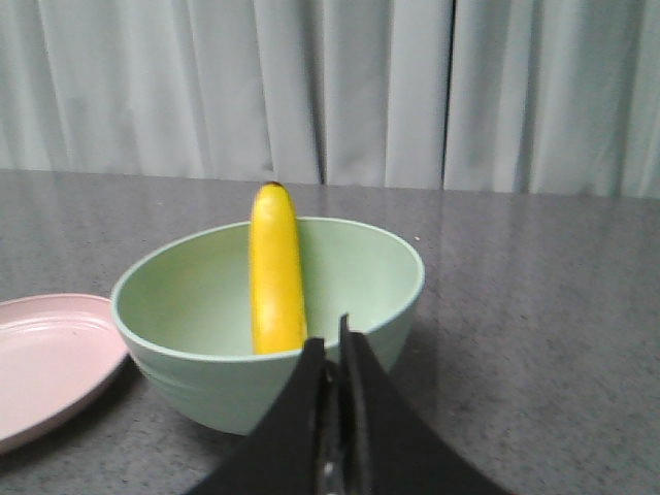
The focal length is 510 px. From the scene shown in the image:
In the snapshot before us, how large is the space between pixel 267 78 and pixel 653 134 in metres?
0.549

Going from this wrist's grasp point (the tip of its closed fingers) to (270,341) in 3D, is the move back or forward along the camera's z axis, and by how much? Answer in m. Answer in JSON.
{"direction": "forward", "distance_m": 0.229}

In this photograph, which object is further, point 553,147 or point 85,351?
point 553,147

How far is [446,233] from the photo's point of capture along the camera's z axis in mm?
630

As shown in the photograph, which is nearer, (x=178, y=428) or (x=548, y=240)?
(x=178, y=428)

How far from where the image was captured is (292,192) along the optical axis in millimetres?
816

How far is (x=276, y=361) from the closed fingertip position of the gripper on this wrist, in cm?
14.1

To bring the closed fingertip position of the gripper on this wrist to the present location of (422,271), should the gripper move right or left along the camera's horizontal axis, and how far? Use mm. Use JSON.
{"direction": "right", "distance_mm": 58}

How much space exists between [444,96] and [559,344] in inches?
17.41

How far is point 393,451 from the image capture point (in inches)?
2.76

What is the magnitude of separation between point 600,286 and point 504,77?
35.0 cm

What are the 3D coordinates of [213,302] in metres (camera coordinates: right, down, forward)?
(-0.091, 0.054, 0.411)

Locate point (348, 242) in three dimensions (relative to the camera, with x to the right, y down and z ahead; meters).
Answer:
(0.017, 0.006, 0.415)

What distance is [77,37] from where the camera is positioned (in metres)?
0.886

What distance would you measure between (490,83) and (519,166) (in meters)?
0.129

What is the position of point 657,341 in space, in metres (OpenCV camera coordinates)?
(0.263, 0.085, 0.408)

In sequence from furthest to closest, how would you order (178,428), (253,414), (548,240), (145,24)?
(145,24) > (548,240) > (178,428) > (253,414)

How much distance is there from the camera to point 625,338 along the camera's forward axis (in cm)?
41.4

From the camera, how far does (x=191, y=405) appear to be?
0.280 meters

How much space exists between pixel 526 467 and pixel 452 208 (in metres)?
0.446

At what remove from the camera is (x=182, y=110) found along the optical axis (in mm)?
883

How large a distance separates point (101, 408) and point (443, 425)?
0.784ft

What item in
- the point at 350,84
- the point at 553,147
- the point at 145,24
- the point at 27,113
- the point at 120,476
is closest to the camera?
the point at 120,476

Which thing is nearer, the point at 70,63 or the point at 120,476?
the point at 120,476

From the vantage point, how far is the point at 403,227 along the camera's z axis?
25.89 inches

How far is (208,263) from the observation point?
411 mm

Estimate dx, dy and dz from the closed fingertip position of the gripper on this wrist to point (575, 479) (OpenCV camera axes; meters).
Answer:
(0.140, 0.107, 0.177)
